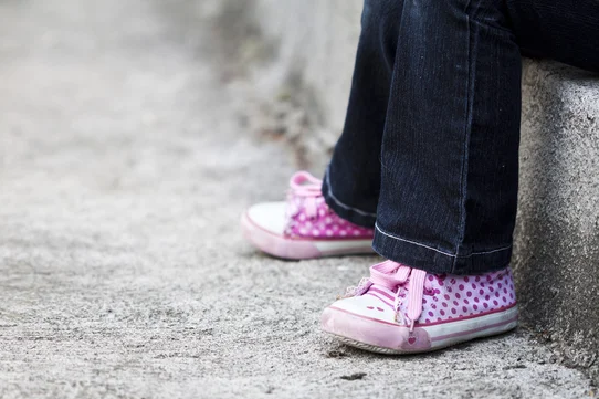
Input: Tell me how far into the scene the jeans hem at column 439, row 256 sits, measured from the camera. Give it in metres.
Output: approx. 1.177 m
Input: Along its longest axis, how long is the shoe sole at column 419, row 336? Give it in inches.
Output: approx. 6.7 in
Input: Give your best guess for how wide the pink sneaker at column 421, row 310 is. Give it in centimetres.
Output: approx. 7.2 cm
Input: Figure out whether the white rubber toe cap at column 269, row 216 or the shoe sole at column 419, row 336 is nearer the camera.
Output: the shoe sole
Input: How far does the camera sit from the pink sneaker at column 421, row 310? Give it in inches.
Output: approx. 46.5 in
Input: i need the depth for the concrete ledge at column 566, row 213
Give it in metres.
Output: approx. 1.194 m
